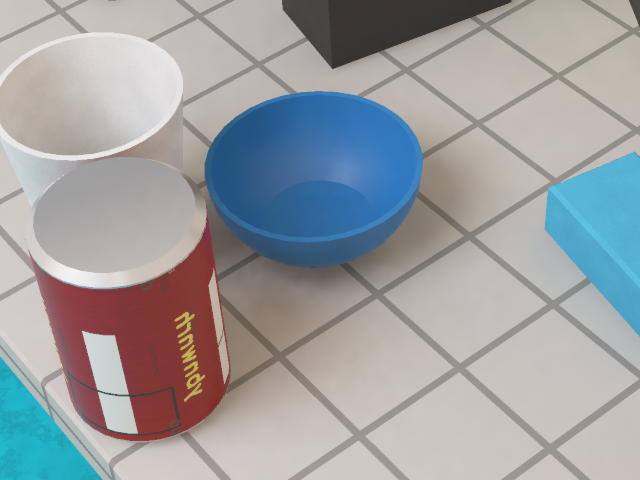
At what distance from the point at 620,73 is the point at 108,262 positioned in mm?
352

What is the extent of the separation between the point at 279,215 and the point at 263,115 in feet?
0.167

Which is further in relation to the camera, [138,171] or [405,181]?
[405,181]

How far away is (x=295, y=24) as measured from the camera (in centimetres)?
85.4

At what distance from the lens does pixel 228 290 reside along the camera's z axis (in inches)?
28.27

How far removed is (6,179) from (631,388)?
339 millimetres

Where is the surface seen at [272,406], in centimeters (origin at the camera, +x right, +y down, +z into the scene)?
(-2.1, 7.5, 66.8)

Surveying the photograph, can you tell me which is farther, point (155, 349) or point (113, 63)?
point (113, 63)

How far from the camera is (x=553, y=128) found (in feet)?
2.577

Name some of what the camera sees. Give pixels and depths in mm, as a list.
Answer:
- can [131, 296]: 585 mm

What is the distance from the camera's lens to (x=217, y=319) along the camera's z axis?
63.8 centimetres

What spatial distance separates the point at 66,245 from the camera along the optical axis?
0.591m

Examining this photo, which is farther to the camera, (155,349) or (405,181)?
(405,181)

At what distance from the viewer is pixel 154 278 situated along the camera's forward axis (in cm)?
58.3

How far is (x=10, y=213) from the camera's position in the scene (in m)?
0.763

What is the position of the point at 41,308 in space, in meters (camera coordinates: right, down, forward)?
(-0.134, 0.033, 0.717)

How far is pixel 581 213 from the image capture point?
0.696m

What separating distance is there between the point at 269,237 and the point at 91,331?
11.2cm
